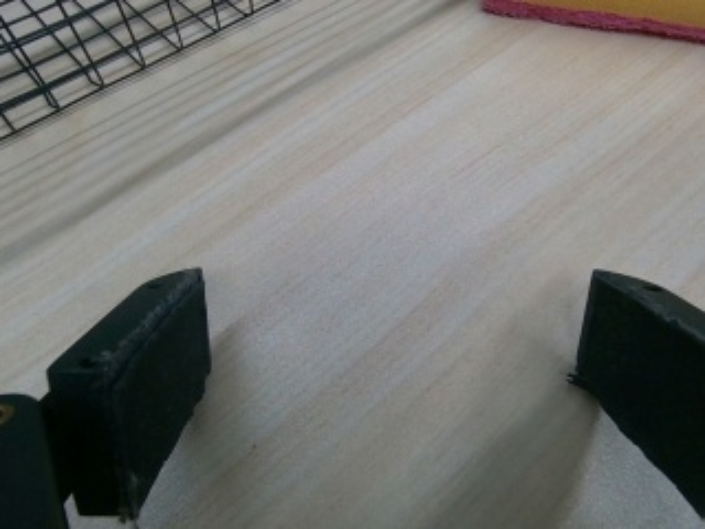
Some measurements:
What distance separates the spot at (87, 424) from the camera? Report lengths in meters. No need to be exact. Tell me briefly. 0.06 m, roughly.
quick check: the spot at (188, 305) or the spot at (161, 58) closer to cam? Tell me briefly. Going with the spot at (188, 305).
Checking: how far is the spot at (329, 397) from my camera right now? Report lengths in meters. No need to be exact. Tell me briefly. Looks like 0.10 m.
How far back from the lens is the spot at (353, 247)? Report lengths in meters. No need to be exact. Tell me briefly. Depth: 0.12 m.
